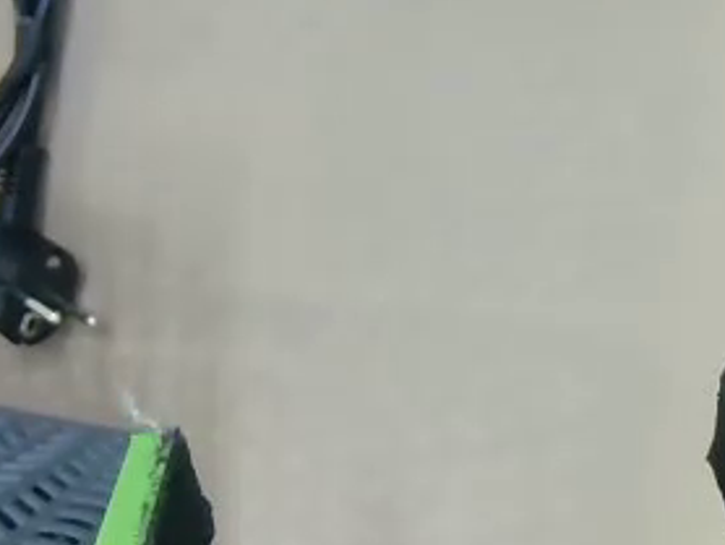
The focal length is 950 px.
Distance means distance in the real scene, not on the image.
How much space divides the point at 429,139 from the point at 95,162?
0.390ft

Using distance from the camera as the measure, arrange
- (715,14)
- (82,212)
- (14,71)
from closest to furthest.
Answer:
(715,14), (14,71), (82,212)

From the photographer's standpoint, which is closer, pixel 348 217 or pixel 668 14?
pixel 668 14

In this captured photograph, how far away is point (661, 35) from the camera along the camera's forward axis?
0.948ft

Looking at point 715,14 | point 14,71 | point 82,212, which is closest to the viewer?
point 715,14

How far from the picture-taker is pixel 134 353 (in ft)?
1.099

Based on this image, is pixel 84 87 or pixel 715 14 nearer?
pixel 715 14

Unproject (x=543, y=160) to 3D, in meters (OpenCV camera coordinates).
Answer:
(0.058, -0.036, 0.301)

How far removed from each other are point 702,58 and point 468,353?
0.125 m

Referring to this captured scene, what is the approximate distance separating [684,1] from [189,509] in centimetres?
23.3

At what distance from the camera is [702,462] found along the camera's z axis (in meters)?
0.308

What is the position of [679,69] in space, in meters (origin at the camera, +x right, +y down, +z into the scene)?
(0.102, -0.065, 0.289)

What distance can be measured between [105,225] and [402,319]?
0.362ft

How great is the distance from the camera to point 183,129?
0.319 metres

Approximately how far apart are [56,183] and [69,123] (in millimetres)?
22

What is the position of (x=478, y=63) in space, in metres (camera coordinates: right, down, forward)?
(0.037, -0.067, 0.300)

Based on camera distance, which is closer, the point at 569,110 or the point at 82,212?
the point at 569,110

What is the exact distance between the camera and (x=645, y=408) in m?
0.308

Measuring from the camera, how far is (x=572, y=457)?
0.315m

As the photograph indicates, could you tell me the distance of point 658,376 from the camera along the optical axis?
306mm

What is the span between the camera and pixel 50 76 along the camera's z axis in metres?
0.324

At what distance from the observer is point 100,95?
0.323 meters
